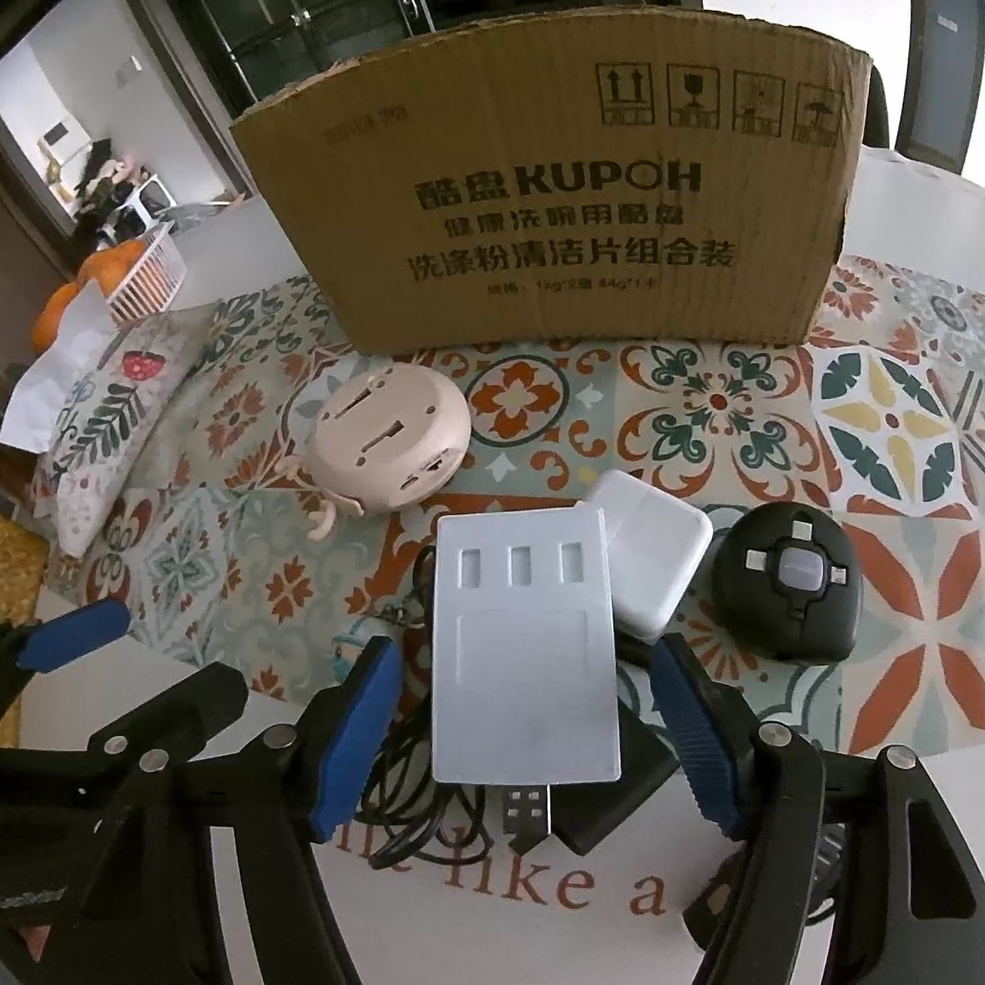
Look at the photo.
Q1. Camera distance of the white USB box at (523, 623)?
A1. Approx. 118 millimetres.

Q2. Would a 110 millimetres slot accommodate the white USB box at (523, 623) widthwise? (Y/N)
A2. Y.

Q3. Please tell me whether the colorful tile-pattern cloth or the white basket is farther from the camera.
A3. The white basket.

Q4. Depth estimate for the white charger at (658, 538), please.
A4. Approx. 139 millimetres.

